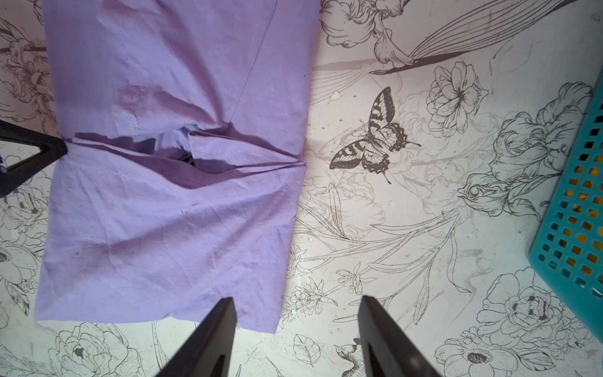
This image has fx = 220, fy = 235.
the surface at (x=213, y=174) to the shirt at (x=175, y=213) straight line: 2 inches
the surface at (x=431, y=51) to the surface at (x=91, y=15) straight line: 13 inches
the surface at (x=528, y=370) to the surface at (x=53, y=218) straight line: 22 inches
the surface at (x=513, y=365) to the surface at (x=553, y=255) straight line: 6 inches
the surface at (x=553, y=255) depth (from camera): 8 inches
the surface at (x=513, y=365) depth value: 11 inches
the surface at (x=91, y=15) depth from viewpoint: 8 inches
the shirt at (x=175, y=213) distance from lens: 9 inches
